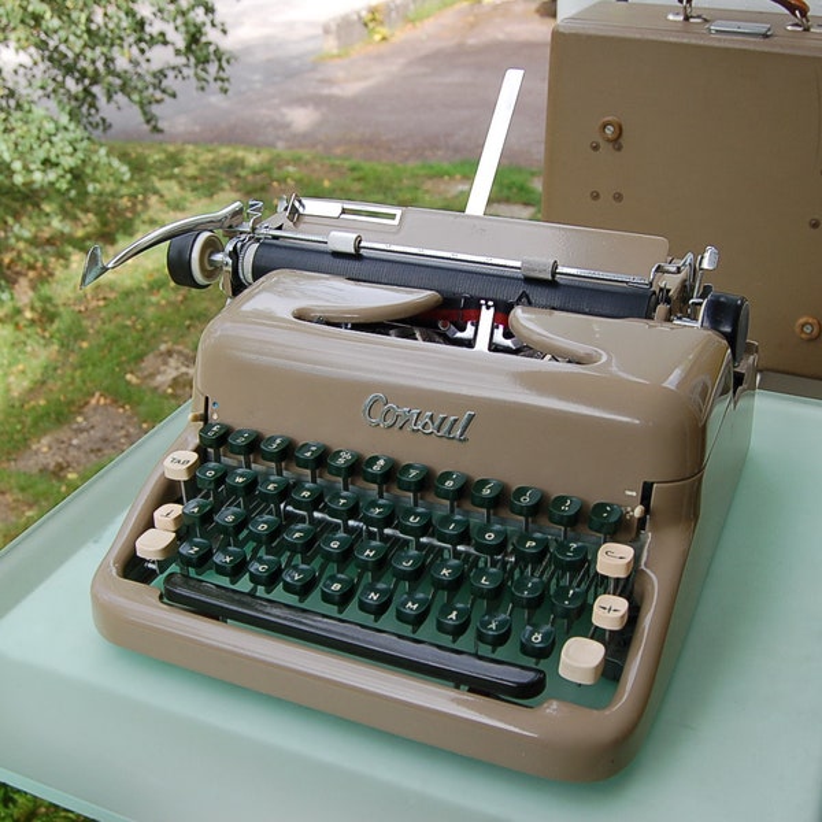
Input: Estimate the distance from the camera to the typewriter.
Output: 842 mm
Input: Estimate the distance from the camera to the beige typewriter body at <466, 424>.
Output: 837 mm
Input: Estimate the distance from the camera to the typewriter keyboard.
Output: 800 mm
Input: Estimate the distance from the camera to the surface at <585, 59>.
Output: 1140 mm
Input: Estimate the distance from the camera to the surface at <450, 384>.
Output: 840 mm
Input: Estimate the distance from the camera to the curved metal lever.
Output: 944 mm
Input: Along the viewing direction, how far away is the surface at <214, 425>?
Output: 894 mm
